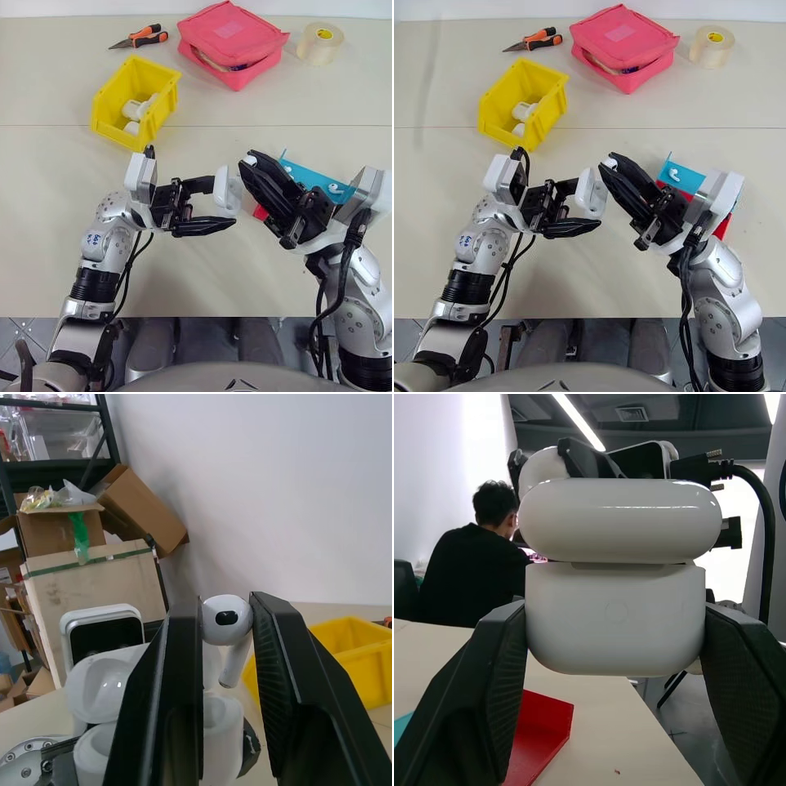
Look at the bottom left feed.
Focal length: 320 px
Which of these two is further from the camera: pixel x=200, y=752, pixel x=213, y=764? pixel x=213, y=764
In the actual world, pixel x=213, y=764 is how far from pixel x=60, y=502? 100.7 centimeters
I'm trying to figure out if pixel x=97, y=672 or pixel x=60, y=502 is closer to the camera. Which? pixel x=97, y=672
